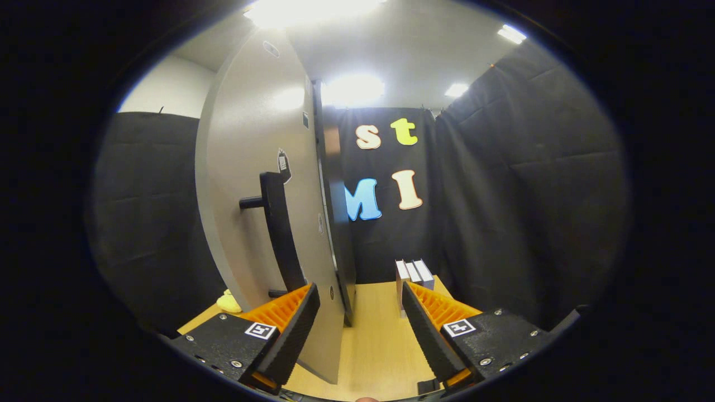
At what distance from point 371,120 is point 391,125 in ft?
0.484

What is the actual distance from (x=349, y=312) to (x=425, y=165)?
102.3 cm

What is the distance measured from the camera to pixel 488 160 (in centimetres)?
74.0

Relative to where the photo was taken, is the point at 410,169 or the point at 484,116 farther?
the point at 410,169

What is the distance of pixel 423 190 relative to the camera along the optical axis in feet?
3.567

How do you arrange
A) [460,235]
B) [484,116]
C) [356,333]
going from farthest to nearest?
[460,235] > [484,116] > [356,333]

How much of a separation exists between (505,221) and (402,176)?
68.3 centimetres

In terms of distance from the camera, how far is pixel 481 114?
67.6 cm

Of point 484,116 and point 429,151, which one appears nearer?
point 484,116

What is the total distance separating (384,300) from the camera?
68.3cm

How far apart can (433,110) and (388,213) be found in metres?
1.003

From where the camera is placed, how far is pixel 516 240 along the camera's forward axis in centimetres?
60.9

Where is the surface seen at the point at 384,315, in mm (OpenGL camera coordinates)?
(84, -464, -575)

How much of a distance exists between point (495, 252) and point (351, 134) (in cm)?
118.9

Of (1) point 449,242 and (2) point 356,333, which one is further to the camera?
(1) point 449,242

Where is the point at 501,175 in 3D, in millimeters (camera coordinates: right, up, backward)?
(666, 180, -681)

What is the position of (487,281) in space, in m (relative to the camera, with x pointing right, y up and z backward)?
(0.655, -0.436, -0.717)

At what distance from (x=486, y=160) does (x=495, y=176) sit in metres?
0.110

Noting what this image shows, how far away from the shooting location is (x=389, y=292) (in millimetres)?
737

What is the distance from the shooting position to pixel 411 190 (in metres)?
1.096

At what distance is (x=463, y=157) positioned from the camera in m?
0.882

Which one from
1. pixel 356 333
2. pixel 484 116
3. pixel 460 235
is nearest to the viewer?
pixel 356 333

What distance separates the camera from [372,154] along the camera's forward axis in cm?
113.0
